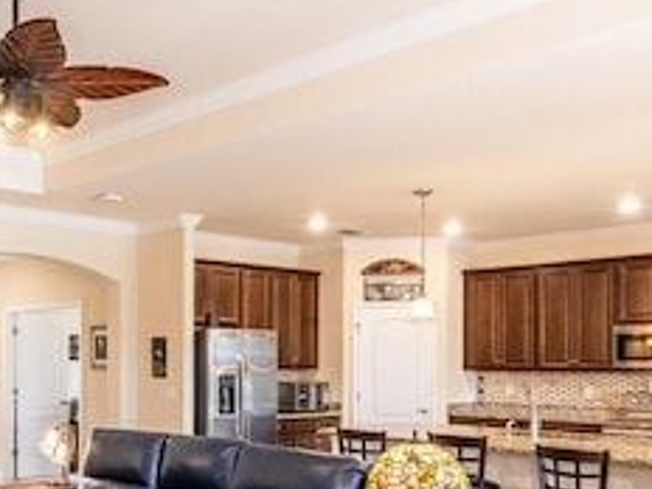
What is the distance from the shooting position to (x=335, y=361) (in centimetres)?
907

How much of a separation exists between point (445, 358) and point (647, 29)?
18.7 feet

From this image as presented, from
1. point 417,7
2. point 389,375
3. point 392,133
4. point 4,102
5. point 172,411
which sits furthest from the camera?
point 389,375

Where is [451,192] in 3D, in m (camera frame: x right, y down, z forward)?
(0.83, -0.33, 6.71)

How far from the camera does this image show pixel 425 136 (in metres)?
5.00

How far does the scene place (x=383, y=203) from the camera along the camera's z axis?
706cm

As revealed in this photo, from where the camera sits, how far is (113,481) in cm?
456

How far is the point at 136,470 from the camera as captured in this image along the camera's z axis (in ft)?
14.7

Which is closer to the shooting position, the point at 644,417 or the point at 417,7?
the point at 417,7

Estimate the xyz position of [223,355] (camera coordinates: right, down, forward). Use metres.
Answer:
(-0.92, 0.99, 7.68)

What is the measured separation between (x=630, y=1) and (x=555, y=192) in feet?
10.9

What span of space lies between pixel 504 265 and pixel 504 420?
1540 mm

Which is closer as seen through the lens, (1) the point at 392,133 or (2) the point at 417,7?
(2) the point at 417,7

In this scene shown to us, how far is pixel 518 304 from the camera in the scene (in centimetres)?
900

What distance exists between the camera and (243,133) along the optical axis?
4.91 meters

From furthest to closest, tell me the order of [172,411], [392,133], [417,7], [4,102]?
[172,411] → [392,133] → [417,7] → [4,102]

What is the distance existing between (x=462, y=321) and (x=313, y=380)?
160 centimetres

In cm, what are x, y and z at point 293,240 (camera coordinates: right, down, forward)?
(-36, -2, 891)

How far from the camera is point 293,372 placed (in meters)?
8.95

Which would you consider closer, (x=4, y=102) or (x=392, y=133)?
(x=4, y=102)

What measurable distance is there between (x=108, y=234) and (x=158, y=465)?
342 centimetres

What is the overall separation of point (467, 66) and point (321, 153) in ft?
4.63

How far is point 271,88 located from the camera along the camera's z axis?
4758 mm
